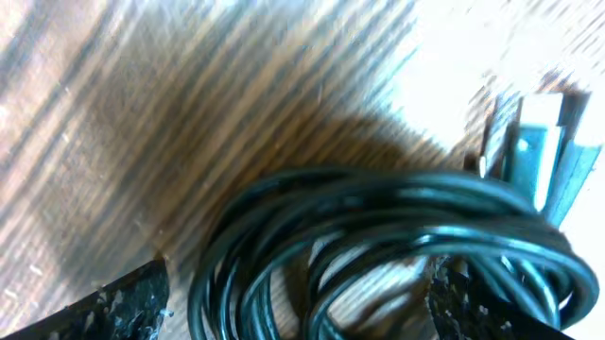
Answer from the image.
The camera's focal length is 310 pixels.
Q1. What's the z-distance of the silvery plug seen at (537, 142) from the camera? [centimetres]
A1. 8.6 cm.

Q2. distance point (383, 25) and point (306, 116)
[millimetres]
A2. 28 mm.

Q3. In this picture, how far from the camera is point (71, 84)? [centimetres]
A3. 7.2 cm.

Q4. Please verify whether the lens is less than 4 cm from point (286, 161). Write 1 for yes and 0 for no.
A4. 0

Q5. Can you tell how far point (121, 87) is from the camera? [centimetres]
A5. 7.3 cm.

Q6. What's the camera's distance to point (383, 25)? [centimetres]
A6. 7.2 cm.

